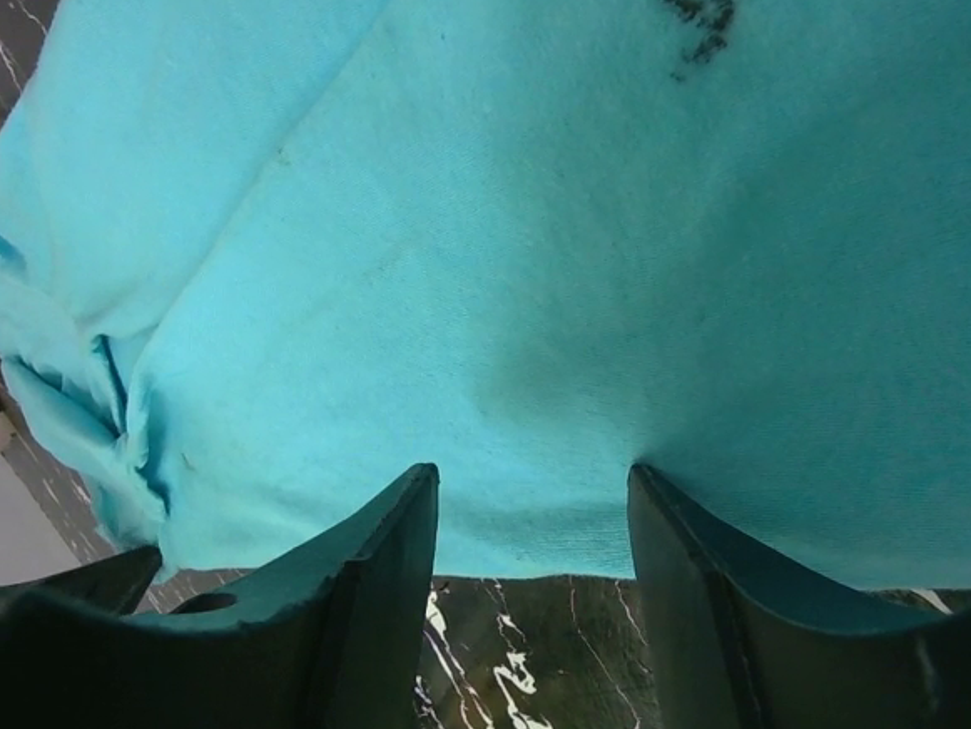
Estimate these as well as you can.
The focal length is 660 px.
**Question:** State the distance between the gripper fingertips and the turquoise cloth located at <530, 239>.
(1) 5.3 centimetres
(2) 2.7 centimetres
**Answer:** (1)

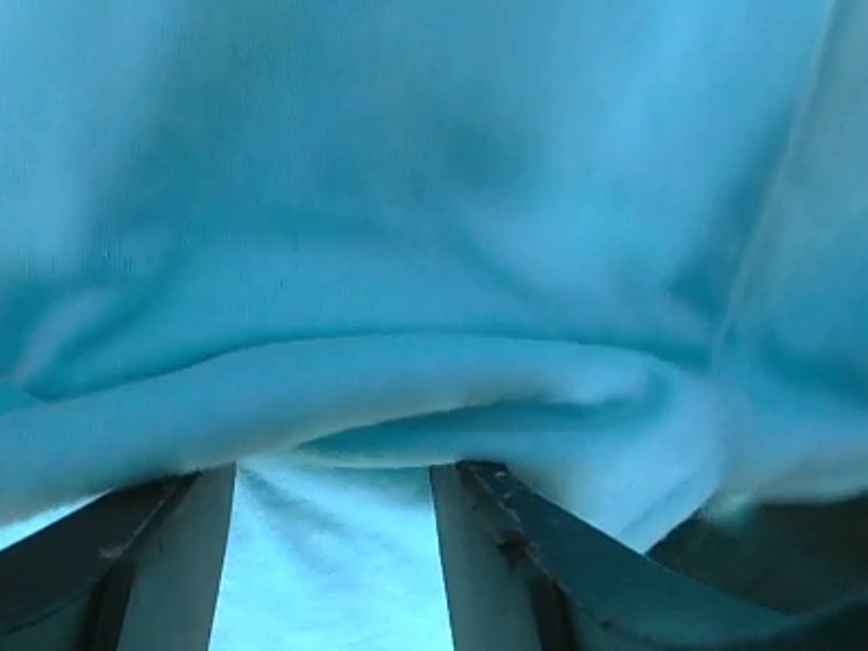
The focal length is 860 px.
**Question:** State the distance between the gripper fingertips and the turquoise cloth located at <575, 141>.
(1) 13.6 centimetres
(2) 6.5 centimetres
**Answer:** (2)

